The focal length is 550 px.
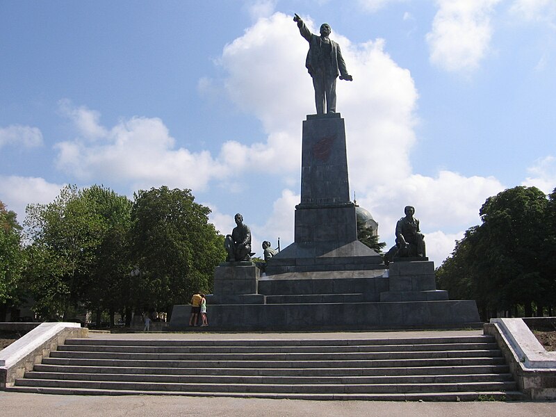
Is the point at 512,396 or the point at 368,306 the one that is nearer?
the point at 512,396

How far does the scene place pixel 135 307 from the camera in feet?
145

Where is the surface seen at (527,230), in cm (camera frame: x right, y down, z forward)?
(1652, 145, 3619)

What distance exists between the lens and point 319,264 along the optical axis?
2003cm

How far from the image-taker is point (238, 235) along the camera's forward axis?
19.5 m

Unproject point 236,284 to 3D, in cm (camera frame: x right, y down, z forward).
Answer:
(-141, 260, 1866)

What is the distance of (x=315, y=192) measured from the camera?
22047 millimetres

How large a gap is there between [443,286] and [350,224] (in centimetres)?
4029

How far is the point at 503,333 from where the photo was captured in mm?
11023

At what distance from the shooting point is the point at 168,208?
40.8 m

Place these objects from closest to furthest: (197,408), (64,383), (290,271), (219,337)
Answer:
(197,408) → (64,383) → (219,337) → (290,271)

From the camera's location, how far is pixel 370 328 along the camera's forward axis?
636 inches

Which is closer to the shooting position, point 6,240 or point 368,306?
point 368,306

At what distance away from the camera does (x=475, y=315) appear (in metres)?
16.4

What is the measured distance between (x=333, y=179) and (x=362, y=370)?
12.4 metres

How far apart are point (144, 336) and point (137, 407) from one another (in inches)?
222

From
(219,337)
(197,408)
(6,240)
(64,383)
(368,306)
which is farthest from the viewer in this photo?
(6,240)

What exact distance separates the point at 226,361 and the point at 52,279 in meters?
29.9

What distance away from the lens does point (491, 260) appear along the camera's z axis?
3656 cm

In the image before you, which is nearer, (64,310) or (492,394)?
(492,394)

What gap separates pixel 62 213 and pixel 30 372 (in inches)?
1166

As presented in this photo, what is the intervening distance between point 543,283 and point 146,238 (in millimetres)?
27153

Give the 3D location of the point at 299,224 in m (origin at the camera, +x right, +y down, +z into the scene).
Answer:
(0.84, 0.65, 21.62)
